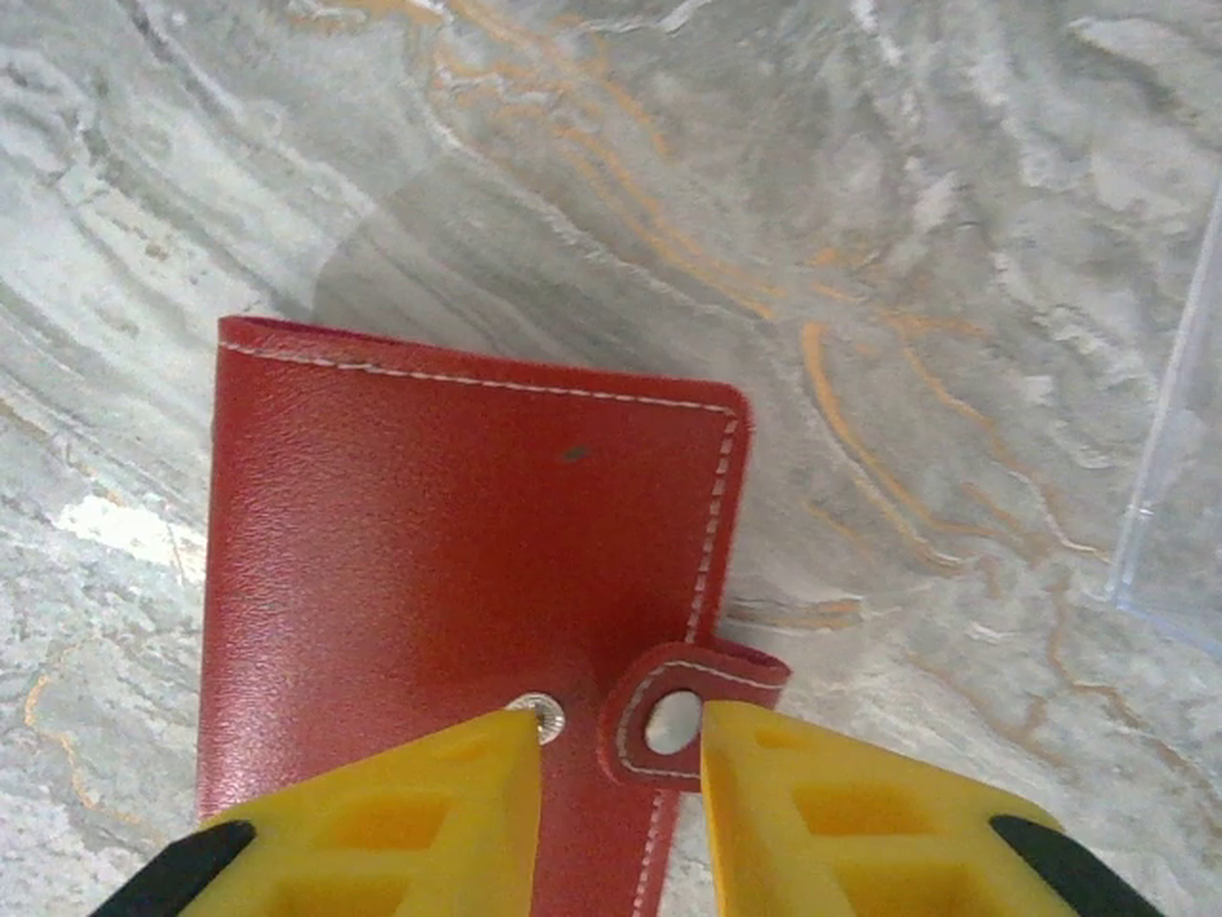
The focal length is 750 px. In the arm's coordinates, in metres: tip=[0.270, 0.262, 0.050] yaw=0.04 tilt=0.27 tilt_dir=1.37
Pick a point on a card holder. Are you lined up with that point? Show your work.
Card holder: at (461, 554)
Spot straight below the gripper: (615, 696)
Error right in the image ≈ -0.021 m
Error up in the image ≈ 0.021 m
Image right, in the arm's axes = (cos(yaw), sin(yaw)) = (cos(0.04), sin(0.04)) = (0.999, 0.040)
Image up, in the arm's axes = (-sin(yaw), cos(yaw)) = (-0.040, 0.999)
Move = error right × image right + error up × image up = -0.021 × (0.999, 0.040) + 0.021 × (-0.040, 0.999) = (-0.022, 0.020) m
New position = tip + move = (0.270, 0.262) + (-0.022, 0.020) = (0.248, 0.282) m
Distance to move = √((-0.022)² + 0.020²) = 0.030 m
Lined up (within 0.02 m)? 0.030 ≥ 0.02, so no
